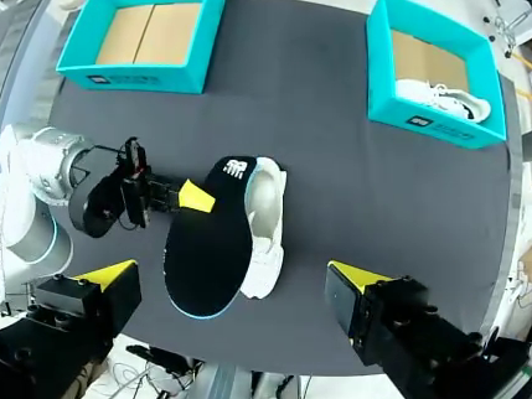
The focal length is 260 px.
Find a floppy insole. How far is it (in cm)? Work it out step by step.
Position in the image: (210, 244)
Edge pixels: (169, 235), (250, 238)
Size in the image = sqrt((250 - 169)**2 + (238 - 235)**2) = 81 px
Actual size ~ 8.3 cm
Distance from the camera = focal length * actual size / size in the image = 260 * 8.3 / 81 = 26.6 cm
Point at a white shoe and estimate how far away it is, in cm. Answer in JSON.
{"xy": [268, 182], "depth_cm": 48.0}
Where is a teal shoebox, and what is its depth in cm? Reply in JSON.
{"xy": [394, 14], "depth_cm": 49.0}
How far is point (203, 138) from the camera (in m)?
0.59
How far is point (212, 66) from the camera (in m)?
0.60
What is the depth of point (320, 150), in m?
0.55
